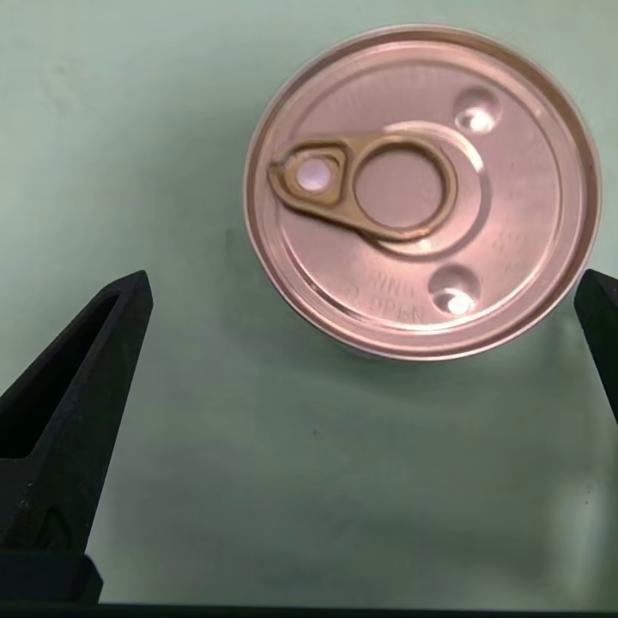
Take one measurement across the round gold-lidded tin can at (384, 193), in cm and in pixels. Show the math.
Actual size ≈ 6.7 cm
Edge pixels: (245, 193), (599, 193)
Size in pixels = 599 − 245 = 354 px
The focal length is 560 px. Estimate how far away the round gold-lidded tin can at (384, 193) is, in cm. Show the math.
Depth = focal length × actual size ÷ size in pixels = 560 × 6.7 ÷ 354 = 10.6 cm
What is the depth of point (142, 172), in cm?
15.0
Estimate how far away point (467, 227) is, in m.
0.105
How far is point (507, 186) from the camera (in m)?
0.105
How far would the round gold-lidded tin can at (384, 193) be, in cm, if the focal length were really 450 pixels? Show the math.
Depth = focal length × actual size ÷ size in pixels = 450 × 6.7 ÷ 354 = 8.5 cm
